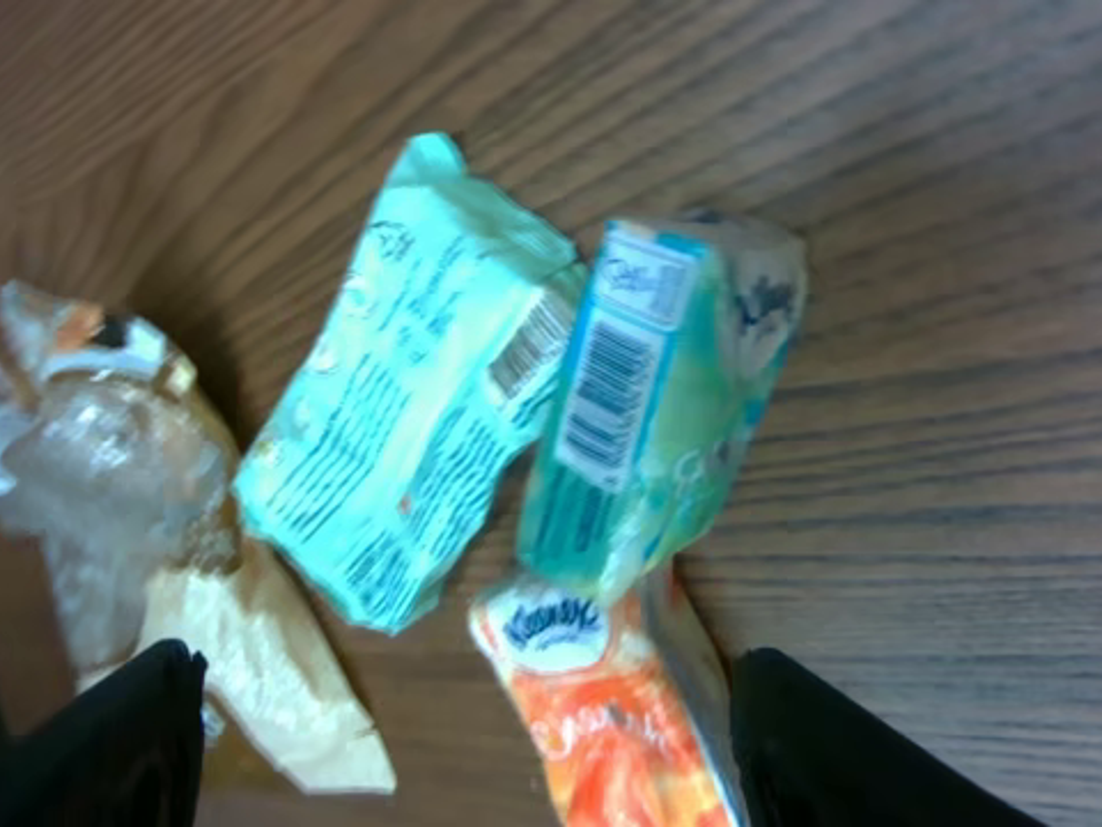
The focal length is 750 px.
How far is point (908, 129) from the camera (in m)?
0.146
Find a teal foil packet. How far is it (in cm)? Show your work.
Position in the image: (414, 405)
Edge pixels: (321, 586), (515, 203)
Size in pixels = sqrt((515 - 321)^2 + (586 - 203)^2) = 429 px
True size: about 11.7 cm
Distance from the camera = focal length * true size / size in pixels = 750 * 11.7 / 429 = 20.5 cm
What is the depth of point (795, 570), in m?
0.179
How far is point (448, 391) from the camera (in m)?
0.188
